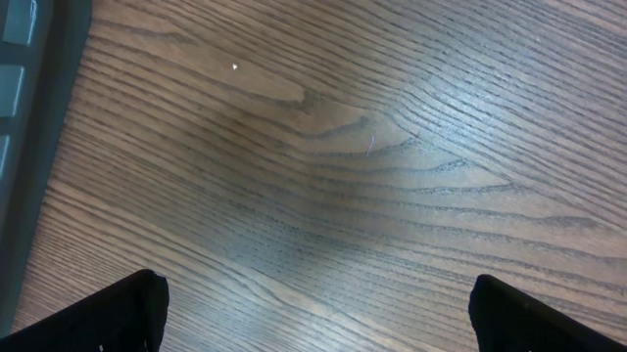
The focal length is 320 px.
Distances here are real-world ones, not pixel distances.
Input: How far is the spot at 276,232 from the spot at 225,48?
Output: ~116 millimetres
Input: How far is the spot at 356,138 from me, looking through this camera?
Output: ~188 millimetres
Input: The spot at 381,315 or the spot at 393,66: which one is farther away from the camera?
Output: The spot at 381,315
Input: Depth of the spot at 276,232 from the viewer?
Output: ~206 millimetres
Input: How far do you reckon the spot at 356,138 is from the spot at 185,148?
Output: ~107 millimetres
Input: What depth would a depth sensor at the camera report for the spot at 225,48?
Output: ~185 millimetres
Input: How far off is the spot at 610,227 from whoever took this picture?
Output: ~183 millimetres
